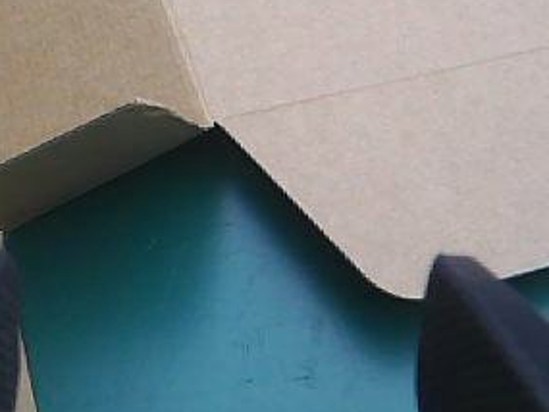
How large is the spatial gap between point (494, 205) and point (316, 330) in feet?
0.264

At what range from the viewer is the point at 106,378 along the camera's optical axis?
14.14 inches

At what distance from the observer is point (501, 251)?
0.350m

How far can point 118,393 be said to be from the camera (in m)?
0.357

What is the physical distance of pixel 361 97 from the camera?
391mm

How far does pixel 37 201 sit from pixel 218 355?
8.9cm

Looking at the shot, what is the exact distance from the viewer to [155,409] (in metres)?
0.354

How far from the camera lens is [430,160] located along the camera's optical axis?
14.70 inches

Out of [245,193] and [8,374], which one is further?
[245,193]

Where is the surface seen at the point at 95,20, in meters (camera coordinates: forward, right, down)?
(0.415, -0.080, -0.082)

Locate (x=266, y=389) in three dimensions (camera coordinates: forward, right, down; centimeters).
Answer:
(35.7, -0.3, 6.5)

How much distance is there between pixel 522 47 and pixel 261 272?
0.496ft

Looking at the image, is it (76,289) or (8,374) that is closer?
(8,374)

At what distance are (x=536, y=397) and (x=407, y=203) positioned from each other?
271 millimetres

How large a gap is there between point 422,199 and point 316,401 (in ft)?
0.270

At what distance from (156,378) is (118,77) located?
12.6 cm

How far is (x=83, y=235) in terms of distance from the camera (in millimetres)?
385

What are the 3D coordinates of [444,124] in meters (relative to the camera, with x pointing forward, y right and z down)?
(0.386, 0.068, -0.033)

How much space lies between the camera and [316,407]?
0.354 metres

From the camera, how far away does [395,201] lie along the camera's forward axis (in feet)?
1.182

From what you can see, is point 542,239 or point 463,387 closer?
point 463,387
